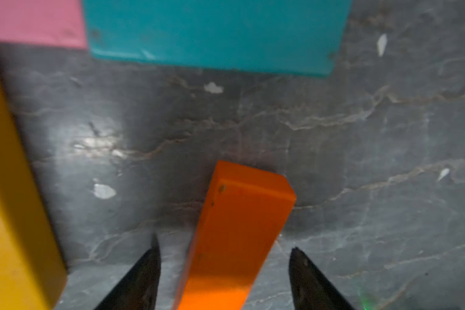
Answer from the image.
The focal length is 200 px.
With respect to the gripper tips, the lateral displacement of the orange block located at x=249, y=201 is 7 millimeters to the right.
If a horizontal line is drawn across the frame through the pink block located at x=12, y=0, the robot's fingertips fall below it.
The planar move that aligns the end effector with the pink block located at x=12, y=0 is 43 millimeters to the left and 93 millimeters up.
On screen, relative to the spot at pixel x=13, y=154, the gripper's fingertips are lower.
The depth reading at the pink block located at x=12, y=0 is 40 millimeters.
